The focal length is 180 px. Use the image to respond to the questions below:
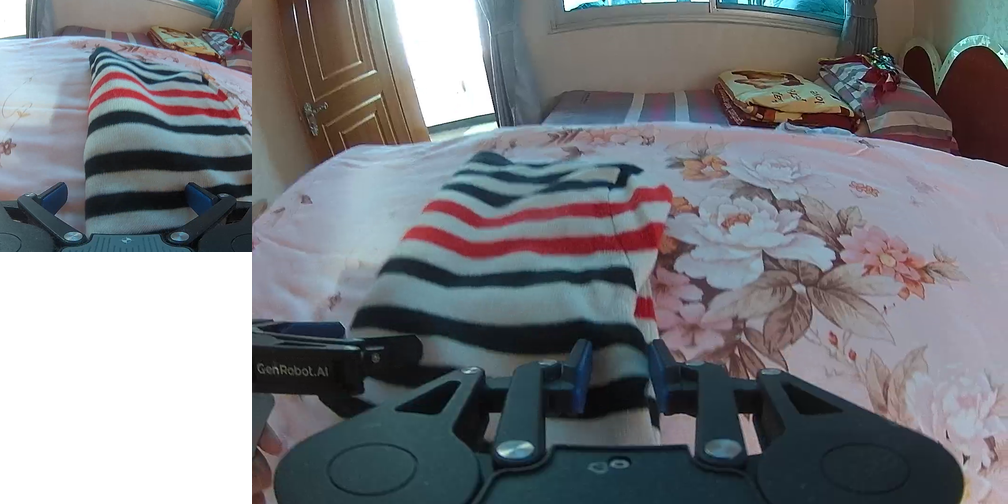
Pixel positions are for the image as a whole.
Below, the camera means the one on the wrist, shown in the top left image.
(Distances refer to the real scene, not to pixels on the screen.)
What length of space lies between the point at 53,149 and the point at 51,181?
3.7 centimetres

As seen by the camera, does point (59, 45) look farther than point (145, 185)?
Yes

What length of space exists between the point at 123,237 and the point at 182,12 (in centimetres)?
201.9

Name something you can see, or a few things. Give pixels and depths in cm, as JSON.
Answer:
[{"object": "pink floral bedspread", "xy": [5, 108], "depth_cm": 20.1}, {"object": "folded striped sweater", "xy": [158, 128], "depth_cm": 18.0}]

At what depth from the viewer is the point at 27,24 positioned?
134.9 cm

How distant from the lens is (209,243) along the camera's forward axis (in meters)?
0.05

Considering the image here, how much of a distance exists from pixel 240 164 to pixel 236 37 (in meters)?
1.66

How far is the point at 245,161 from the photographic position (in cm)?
17.5

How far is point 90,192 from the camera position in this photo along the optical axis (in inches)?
5.52

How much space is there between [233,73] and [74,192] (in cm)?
51.8

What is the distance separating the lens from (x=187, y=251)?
0.05 meters

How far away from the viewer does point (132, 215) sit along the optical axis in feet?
0.40

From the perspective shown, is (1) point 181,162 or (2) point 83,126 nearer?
(1) point 181,162

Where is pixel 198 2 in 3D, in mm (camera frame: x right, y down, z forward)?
(869, -1547, 1714)

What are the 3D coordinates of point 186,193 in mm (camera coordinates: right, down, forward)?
(50, 56, 138)

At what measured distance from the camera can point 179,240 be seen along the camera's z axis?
5.7cm

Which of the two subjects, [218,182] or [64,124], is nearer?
[218,182]

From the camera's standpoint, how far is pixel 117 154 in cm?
15.3
